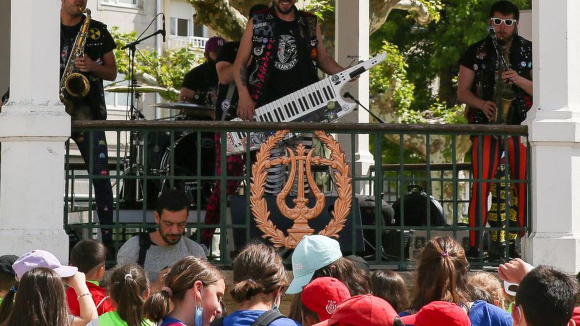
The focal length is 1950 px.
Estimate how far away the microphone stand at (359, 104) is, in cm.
1603.7
